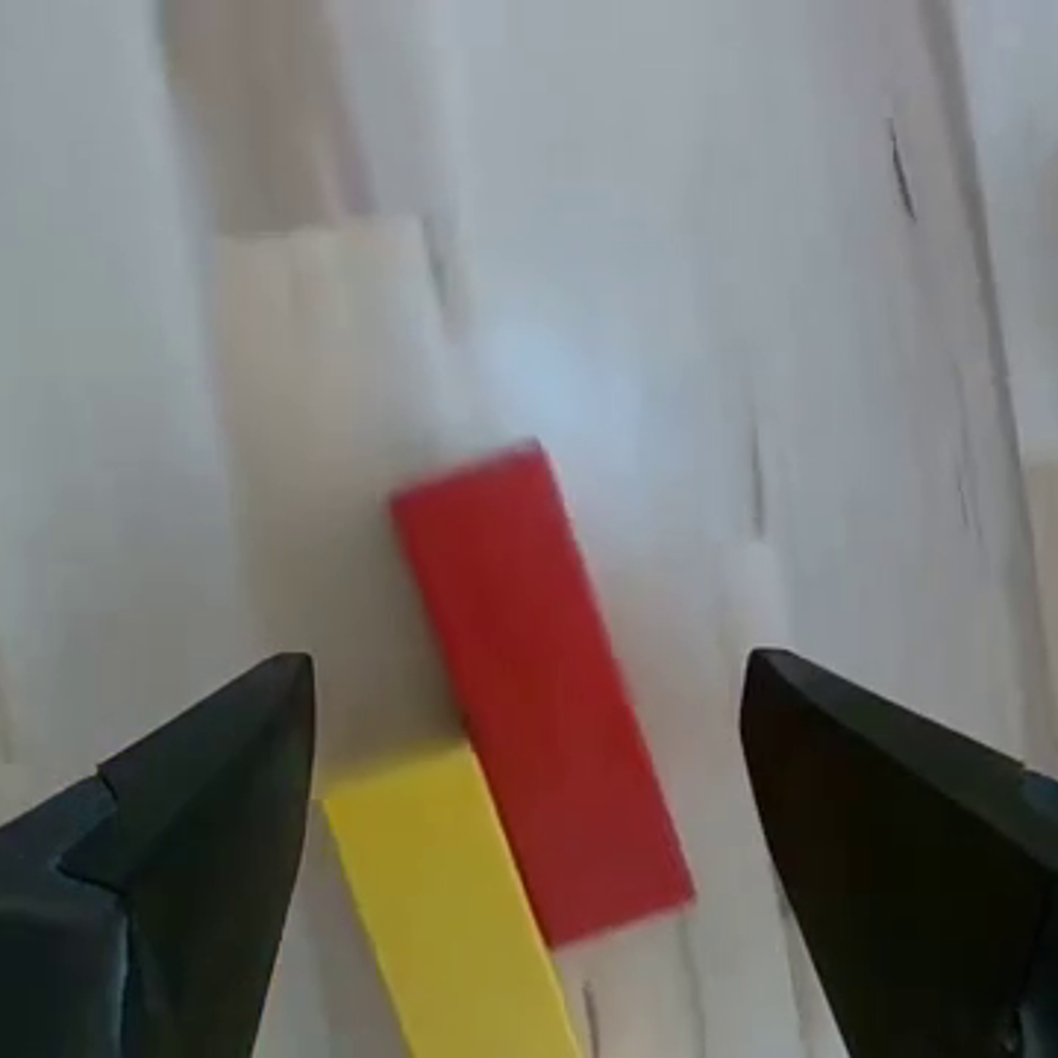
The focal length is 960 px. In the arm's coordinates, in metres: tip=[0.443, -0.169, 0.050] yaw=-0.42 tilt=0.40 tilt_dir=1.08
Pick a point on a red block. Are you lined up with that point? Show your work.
Red block: pixel (533, 683)
Where the gripper would land: (497, 665)
Gap right in the picture ≈ 0.006 m
Gap up in the picture ≈ -0.003 m
Picture right, in the arm's axes = (cos(yaw), sin(yaw)) = (cos(-0.42), sin(-0.42)) = (0.913, -0.408)
Picture up, in the arm's axes = (-sin(yaw), cos(yaw)) = (0.408, 0.913)
Move = gap right · picture right + gap up · picture up = 0.006 · (0.913, -0.408) + (-0.003) · (0.408, 0.913) = (0.004, -0.005) m
Target = tip + move = (0.443, -0.169) + (0.004, -0.005) = (0.447, -0.174) m
Distance to move = √(0.004² + (-0.005)²) = 0.006 m
Lined up (within 0.02 m)? 0.006 < 0.02, so yes
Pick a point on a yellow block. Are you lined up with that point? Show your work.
Yellow block: pixel (445, 900)
Where the gripper would land: (497, 665)
Gap right in the picture ≈ -0.007 m
Gap up in the picture ≈ -0.035 m
Picture right, in the arm's axes = (cos(yaw), sin(yaw)) = (cos(-0.42), sin(-0.42)) = (0.913, -0.408)
Picture up, in the arm's axes = (-sin(yaw), cos(yaw)) = (0.408, 0.913)
Move = gap right · picture right + gap up · picture up = -0.007 · (0.913, -0.408) + (-0.035) · (0.408, 0.913) = (-0.021, -0.029) m
Target = tip + move = (0.443, -0.169) + (-0.021, -0.029) = (0.422, -0.198) m
Distance to move = √((-0.021)² + (-0.029)²) = 0.036 m
Lined up (within 0.02 m)? 0.036 ≥ 0.02, so no
